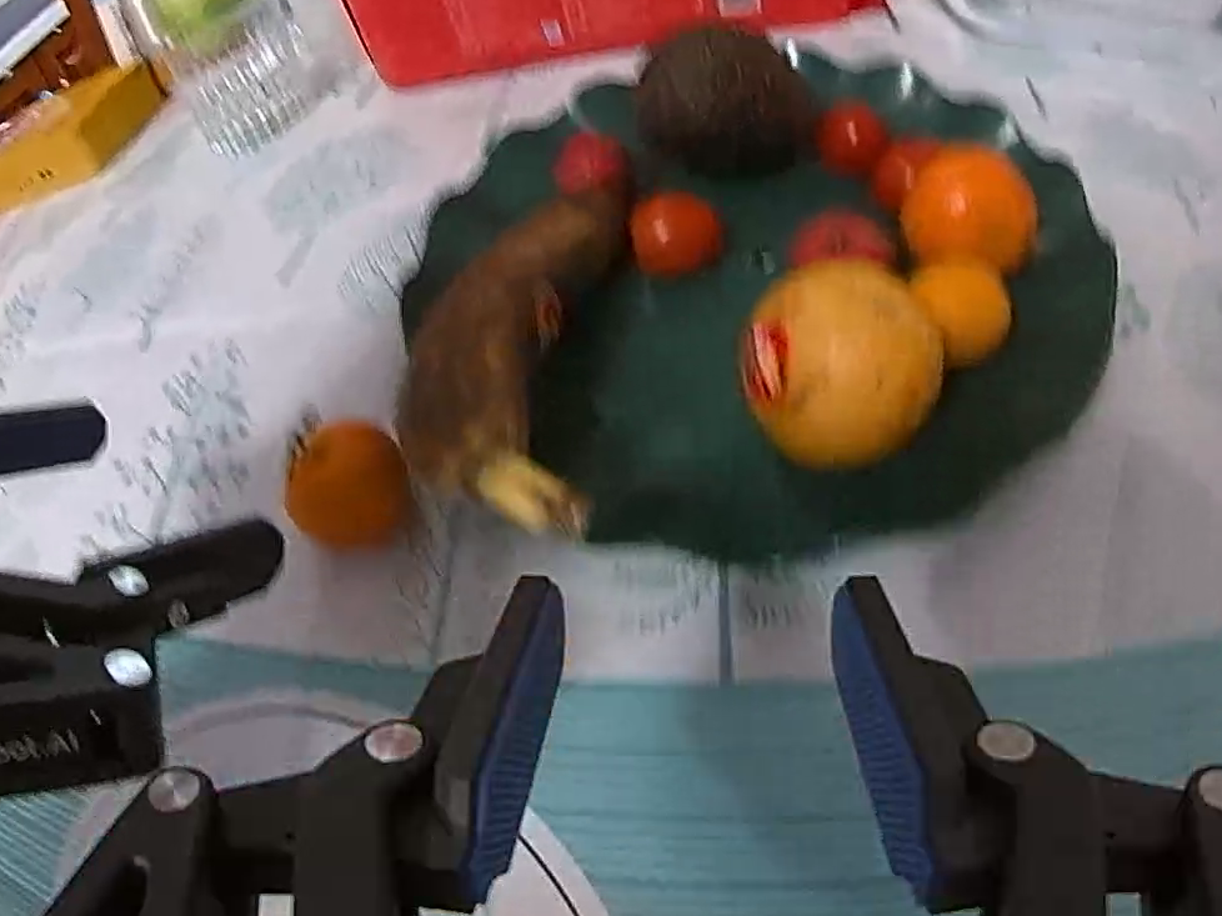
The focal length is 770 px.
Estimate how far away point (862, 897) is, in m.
0.147
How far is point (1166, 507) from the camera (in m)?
0.196
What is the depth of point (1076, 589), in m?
0.186
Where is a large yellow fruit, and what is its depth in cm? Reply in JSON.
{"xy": [842, 356], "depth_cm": 17.6}
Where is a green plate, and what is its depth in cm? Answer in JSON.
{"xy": [641, 413], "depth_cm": 23.3}
